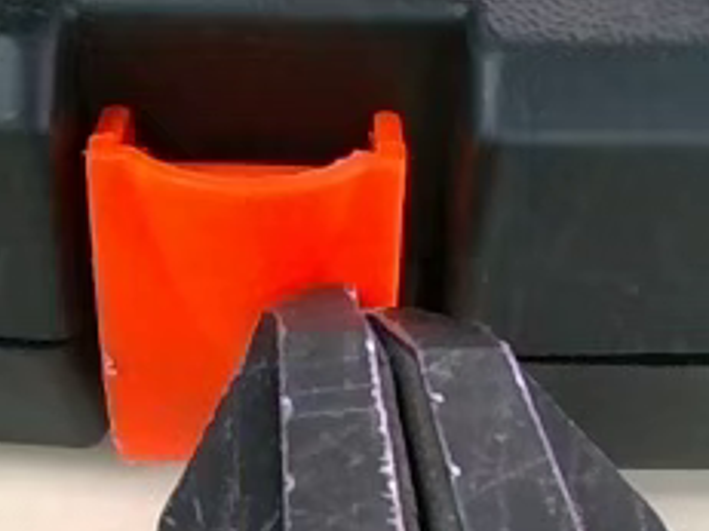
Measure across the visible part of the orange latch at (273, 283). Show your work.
True span ~ 2.7 cm
Edge pixels: (96, 283), (397, 283)
Span in pixels = 397 - 96 = 301 px
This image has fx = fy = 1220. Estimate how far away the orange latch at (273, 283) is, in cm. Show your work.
Depth = focal length * true span / span in pixels = 1220 * 2.7 / 301 = 10.9 cm
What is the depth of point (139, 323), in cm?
10.9
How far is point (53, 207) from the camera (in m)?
0.107
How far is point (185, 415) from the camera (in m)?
0.115
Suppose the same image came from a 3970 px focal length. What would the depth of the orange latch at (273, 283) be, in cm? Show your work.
Depth = focal length * true span / span in pixels = 3970 * 2.7 / 301 = 35.6 cm
